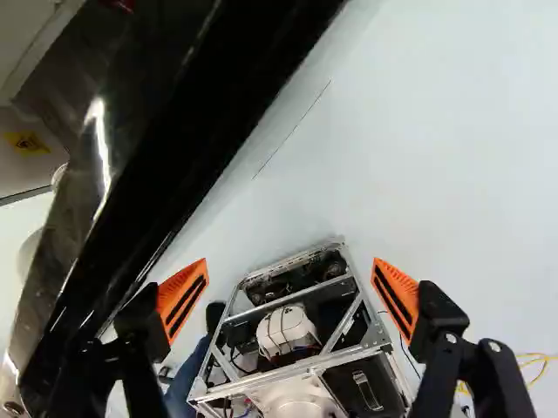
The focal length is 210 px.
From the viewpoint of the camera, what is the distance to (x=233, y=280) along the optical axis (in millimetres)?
1055

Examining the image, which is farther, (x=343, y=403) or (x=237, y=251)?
(x=237, y=251)

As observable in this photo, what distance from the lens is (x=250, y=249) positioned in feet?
3.201

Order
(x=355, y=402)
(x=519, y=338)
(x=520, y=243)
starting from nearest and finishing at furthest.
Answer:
(x=355, y=402) → (x=520, y=243) → (x=519, y=338)

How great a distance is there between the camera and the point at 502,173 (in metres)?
0.808

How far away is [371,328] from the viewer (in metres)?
0.480

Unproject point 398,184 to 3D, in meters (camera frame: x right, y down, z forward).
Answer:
(0.445, -0.141, 0.834)

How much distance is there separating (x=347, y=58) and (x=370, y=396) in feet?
3.349

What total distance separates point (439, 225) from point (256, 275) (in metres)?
0.840

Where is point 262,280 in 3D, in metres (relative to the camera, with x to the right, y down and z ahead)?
(-0.113, 0.284, 0.952)

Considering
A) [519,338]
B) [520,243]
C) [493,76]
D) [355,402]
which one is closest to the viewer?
[355,402]

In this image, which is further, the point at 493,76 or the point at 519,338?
the point at 519,338

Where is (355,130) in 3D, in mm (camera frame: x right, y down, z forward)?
(252, -331, 768)

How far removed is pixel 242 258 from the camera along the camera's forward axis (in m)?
0.996

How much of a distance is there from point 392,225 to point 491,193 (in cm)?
40.7

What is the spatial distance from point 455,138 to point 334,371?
89.2 centimetres

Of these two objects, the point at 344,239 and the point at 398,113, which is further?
the point at 344,239

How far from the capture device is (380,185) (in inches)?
33.08

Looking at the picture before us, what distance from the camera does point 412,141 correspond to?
30.50 inches

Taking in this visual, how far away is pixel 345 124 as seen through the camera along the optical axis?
2.499 feet

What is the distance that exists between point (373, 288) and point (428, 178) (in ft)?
1.811

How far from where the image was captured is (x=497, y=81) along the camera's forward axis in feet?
2.276

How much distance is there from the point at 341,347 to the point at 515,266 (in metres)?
1.062
